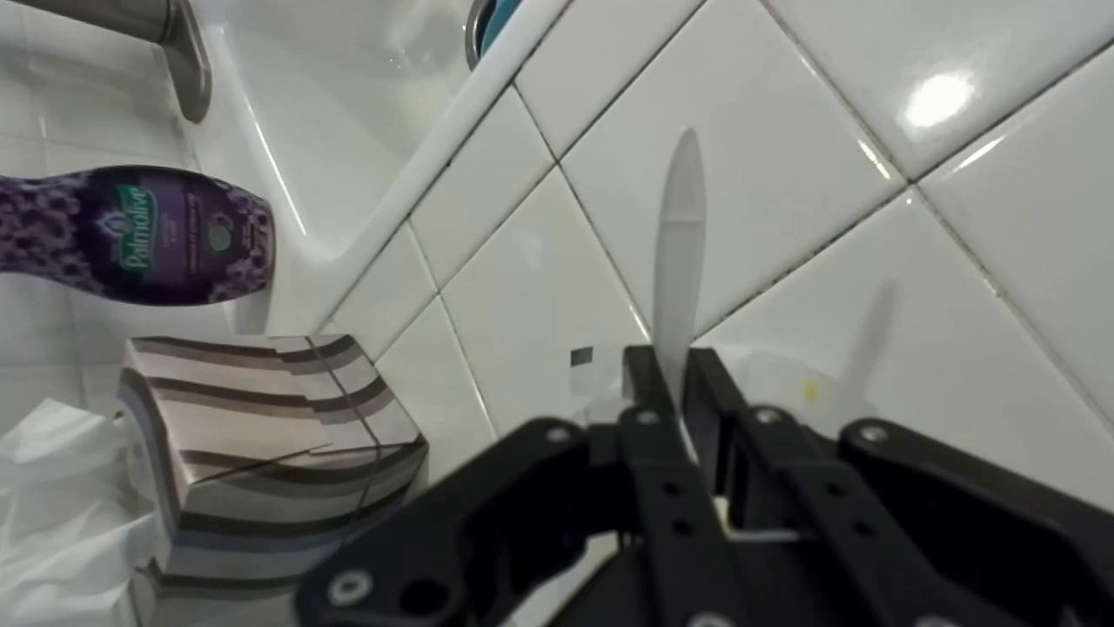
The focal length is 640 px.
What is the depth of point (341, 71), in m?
0.685
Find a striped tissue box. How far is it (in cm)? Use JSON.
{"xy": [278, 453], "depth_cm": 32.2}
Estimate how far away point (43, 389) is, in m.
0.453
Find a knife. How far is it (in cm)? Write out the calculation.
Pixel: (681, 235)
Edge pixels: (654, 266), (702, 271)
Apparent size = √((702 - 654)² + (271 - 266)²) = 48 px
Actual size ≈ 1.3 cm
Distance from the camera = focal length · actual size / apparent size = 640 · 1.3 / 48 = 17.3 cm
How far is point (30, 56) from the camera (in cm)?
60.0
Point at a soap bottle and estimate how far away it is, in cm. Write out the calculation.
Pixel: (174, 235)
Edge pixels: (137, 165), (137, 303)
Apparent size = 303 - 165 = 138 px
Actual size ≈ 9.7 cm
Distance from the camera = focal length · actual size / apparent size = 640 · 9.7 / 138 = 45.0 cm
